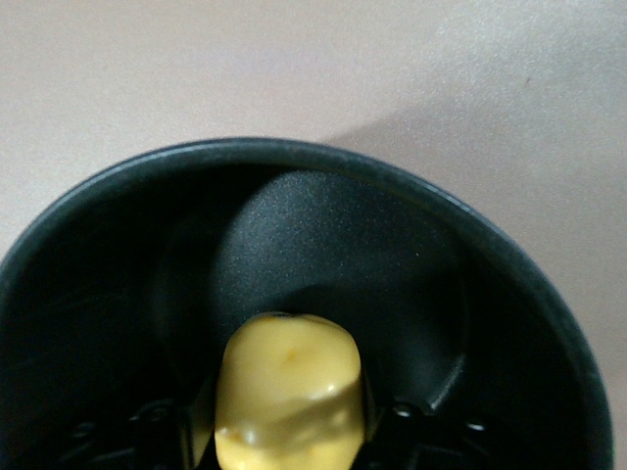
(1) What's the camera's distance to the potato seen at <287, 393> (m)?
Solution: 0.129 m
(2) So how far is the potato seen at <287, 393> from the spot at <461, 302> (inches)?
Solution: 3.4 in
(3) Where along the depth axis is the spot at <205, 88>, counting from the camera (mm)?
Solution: 163 mm
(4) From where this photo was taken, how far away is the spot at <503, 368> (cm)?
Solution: 15.4 cm
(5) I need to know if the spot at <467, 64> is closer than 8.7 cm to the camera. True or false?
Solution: false
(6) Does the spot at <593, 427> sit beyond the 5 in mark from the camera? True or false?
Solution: false
